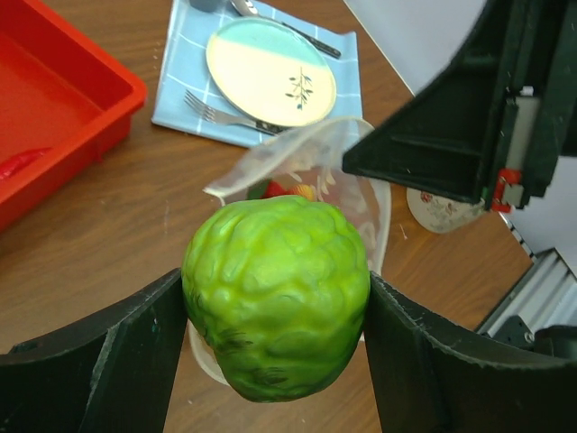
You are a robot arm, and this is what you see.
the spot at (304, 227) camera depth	0.118m
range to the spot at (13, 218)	0.330m
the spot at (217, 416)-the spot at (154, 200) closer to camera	The spot at (217, 416)
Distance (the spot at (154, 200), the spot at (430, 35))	0.600m
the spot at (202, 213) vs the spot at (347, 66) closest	The spot at (202, 213)
